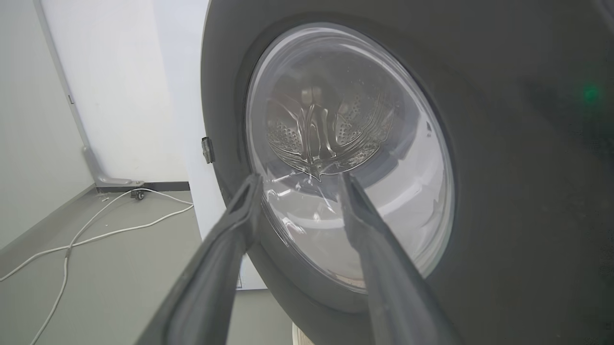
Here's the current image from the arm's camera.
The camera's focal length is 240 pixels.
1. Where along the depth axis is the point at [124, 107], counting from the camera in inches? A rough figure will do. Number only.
38
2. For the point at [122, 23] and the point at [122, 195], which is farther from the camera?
point at [122, 195]
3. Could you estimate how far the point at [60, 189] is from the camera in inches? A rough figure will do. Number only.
35
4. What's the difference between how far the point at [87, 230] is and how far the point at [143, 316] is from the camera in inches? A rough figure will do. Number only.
12
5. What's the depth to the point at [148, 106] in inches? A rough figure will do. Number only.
38
